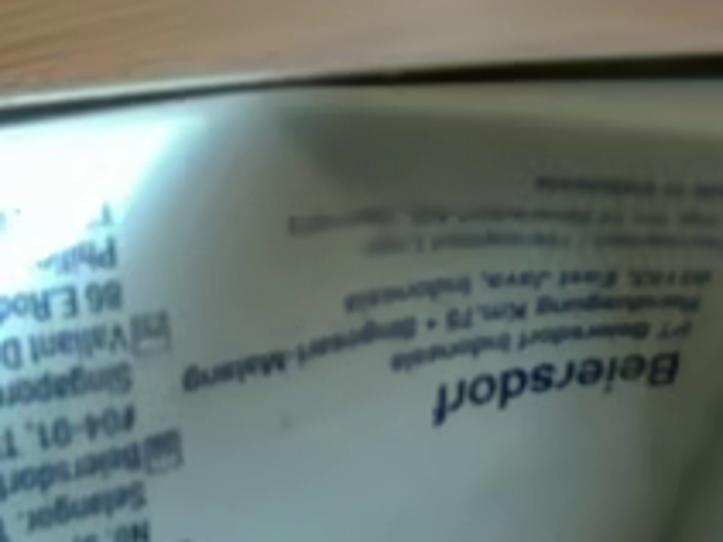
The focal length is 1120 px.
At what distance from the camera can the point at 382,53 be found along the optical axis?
34.0cm

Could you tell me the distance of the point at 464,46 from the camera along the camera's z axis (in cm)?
33.7

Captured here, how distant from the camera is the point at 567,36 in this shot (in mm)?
334

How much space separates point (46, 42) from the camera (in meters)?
0.354

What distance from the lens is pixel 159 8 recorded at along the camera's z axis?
35.0 cm

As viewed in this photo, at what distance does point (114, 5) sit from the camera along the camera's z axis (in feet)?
1.154

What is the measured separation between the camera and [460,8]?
1.108 ft

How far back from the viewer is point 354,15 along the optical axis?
0.342 metres
